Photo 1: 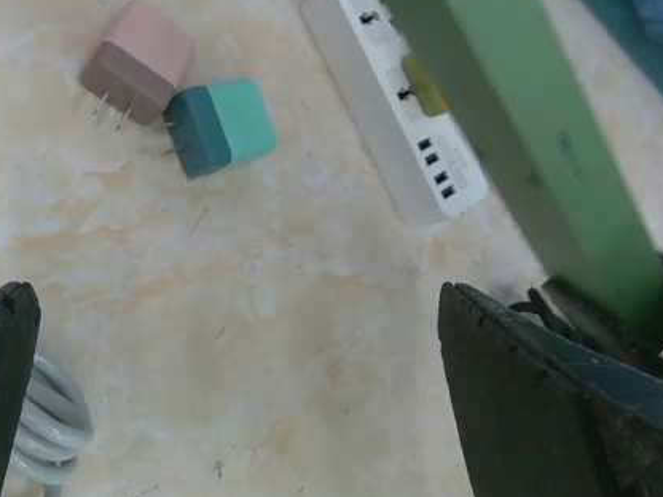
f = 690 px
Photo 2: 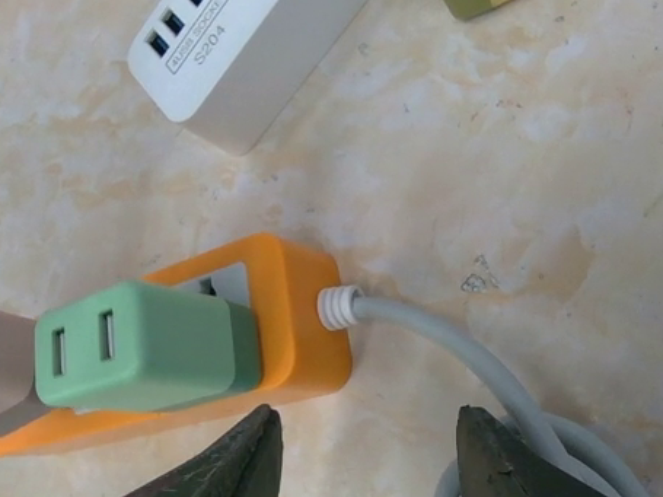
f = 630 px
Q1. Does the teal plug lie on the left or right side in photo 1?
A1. left

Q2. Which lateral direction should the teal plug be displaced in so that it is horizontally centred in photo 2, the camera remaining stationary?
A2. right

